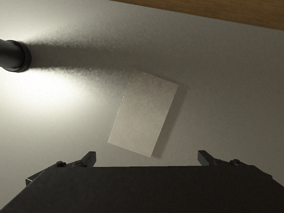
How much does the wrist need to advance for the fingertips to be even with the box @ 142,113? 11.4in
